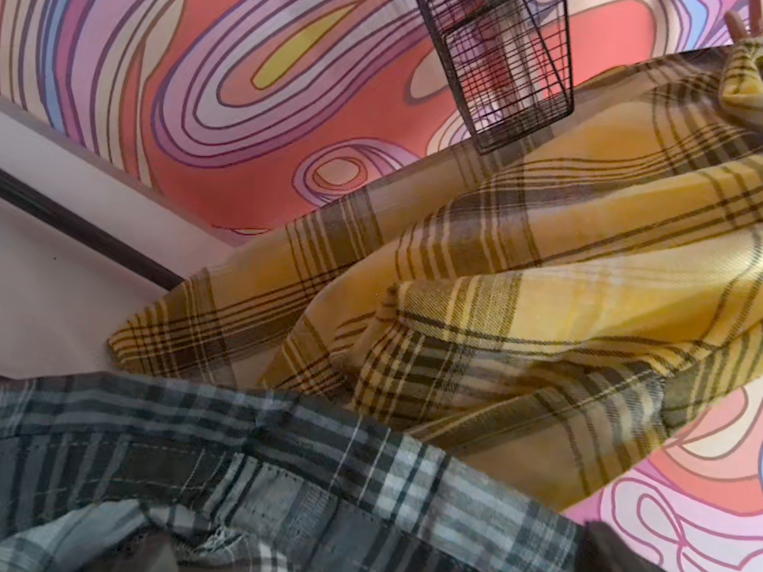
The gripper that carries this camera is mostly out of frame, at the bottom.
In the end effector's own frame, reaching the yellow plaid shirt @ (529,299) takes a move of 86 mm right, 36 mm down and 160 mm forward.
